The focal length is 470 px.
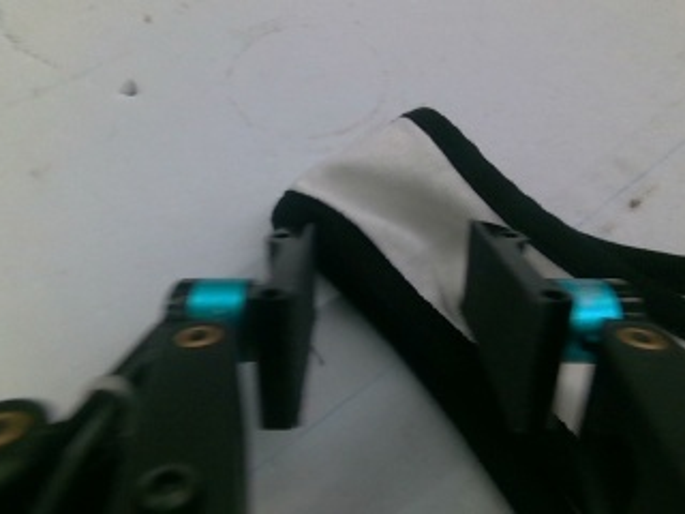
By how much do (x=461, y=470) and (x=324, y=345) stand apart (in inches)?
1.53

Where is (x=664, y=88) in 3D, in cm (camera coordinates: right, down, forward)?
(10.3, -5.4, 14.6)

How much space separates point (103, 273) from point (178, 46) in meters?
0.08

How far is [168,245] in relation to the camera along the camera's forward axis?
119mm

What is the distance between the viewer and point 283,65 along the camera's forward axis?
0.15m

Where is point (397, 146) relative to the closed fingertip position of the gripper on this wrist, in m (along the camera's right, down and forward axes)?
(0.002, -0.035, 0.003)

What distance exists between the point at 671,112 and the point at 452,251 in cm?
9.7

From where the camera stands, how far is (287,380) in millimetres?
78

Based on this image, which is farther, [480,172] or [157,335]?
[480,172]

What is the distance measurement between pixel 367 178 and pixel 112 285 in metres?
0.07

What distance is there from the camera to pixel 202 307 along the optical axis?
79mm

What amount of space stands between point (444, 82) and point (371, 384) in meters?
0.10

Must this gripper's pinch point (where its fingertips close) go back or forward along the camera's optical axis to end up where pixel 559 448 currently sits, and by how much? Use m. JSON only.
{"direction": "back", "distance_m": 0.031}

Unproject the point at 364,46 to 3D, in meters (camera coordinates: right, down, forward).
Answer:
(0.007, -0.070, 0.153)

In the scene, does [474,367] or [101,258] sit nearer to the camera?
[474,367]

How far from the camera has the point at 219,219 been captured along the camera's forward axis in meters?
0.12

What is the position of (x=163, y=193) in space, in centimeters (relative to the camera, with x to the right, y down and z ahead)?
(-4.8, -1.7, 12.6)

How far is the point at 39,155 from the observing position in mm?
132

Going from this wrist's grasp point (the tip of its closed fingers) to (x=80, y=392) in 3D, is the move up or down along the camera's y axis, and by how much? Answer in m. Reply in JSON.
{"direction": "down", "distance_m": 0.022}

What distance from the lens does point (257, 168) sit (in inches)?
5.12

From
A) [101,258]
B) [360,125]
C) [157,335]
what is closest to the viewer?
[157,335]

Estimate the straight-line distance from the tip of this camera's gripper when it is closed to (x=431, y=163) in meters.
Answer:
0.03

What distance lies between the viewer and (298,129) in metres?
0.14

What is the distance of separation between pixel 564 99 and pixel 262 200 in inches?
3.88

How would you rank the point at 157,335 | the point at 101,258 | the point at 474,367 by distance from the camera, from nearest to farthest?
the point at 157,335 < the point at 474,367 < the point at 101,258

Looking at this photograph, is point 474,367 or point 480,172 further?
point 480,172

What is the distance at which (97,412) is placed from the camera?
62 millimetres
